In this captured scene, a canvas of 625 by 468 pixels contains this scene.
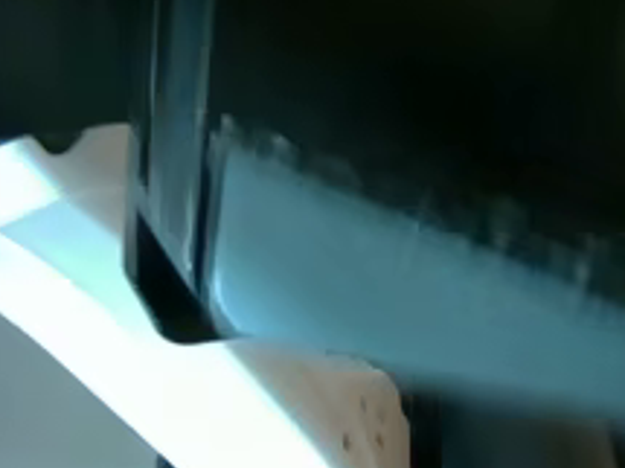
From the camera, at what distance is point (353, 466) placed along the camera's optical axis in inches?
11.47

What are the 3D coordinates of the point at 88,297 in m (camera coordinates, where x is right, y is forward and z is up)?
(-0.053, 0.235, -0.016)

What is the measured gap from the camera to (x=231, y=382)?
10.30 inches

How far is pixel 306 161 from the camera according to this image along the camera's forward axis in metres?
0.08

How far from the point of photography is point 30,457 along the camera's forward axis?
4507 millimetres

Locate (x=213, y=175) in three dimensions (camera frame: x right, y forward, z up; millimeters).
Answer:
(-8, 87, 5)

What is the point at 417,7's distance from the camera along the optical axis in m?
0.09

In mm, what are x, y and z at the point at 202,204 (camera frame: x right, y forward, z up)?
(-10, 88, 3)

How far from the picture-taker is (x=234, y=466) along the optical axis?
0.930ft

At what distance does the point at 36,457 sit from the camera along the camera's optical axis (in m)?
4.51

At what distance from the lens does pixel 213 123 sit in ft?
0.29

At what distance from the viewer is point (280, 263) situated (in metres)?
0.08
